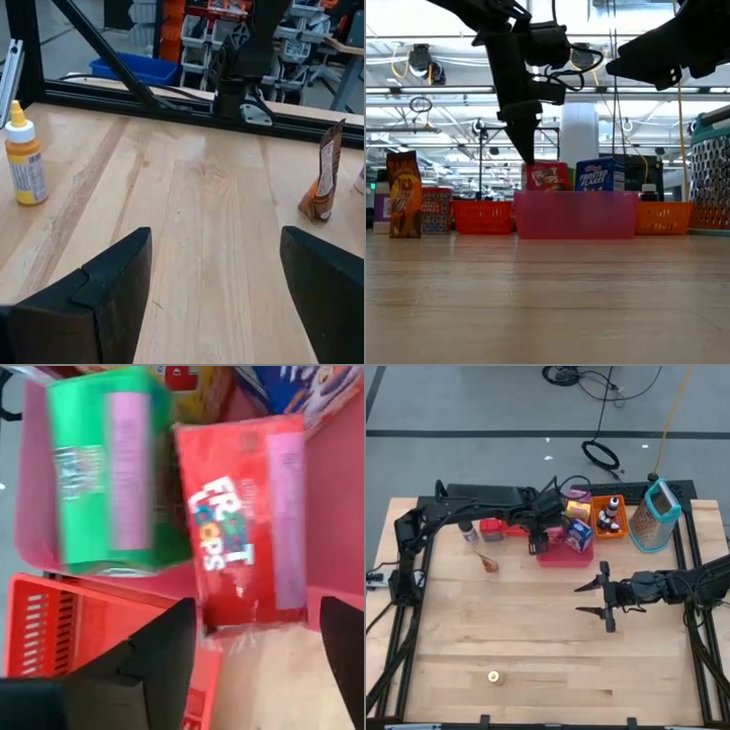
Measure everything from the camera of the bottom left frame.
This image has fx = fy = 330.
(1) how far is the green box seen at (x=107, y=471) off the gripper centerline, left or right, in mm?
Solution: 45 millimetres to the left
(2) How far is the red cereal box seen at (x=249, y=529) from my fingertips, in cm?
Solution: 2.8 centimetres
